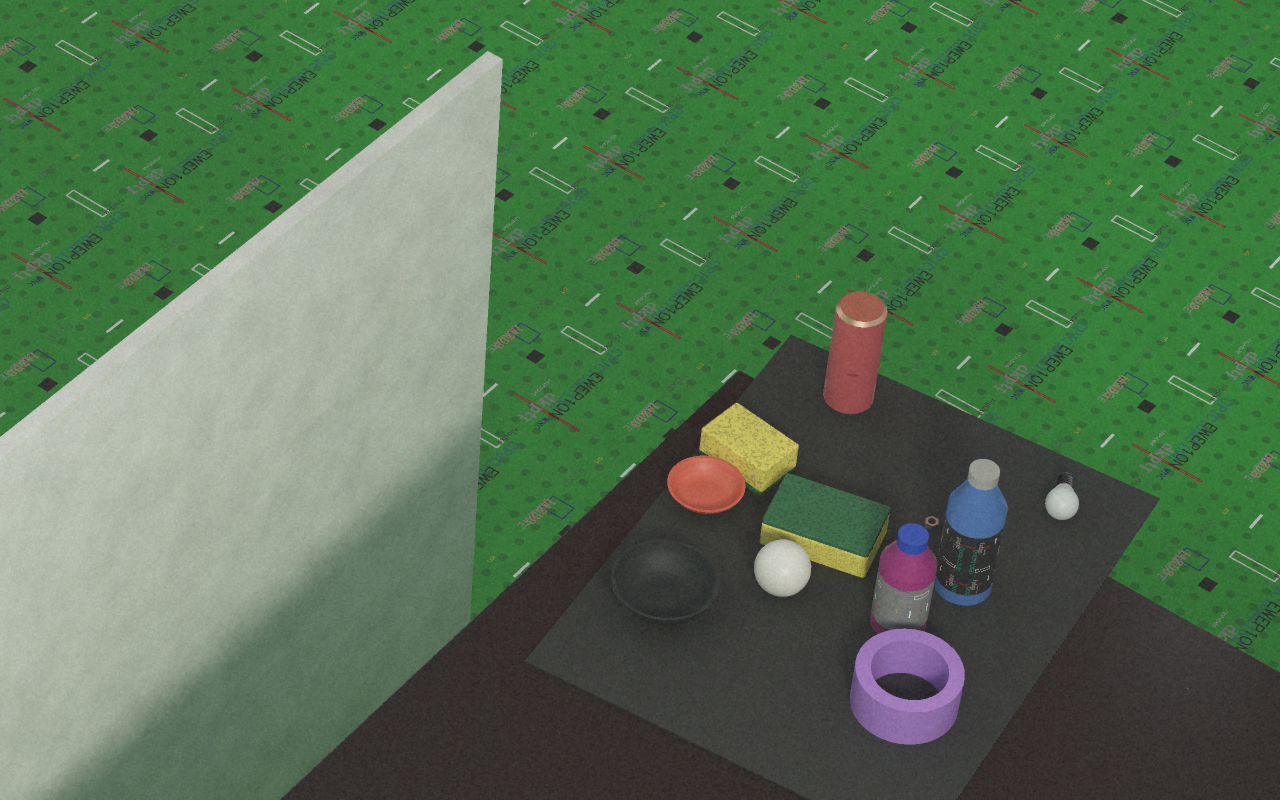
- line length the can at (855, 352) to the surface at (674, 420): 1.13 metres.
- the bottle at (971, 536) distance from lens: 3.73 metres.
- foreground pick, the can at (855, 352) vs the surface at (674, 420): The can at (855, 352).
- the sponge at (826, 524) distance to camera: 3.82 metres.
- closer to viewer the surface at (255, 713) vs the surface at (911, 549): The surface at (911, 549).
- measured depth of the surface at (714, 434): 3.89 metres.
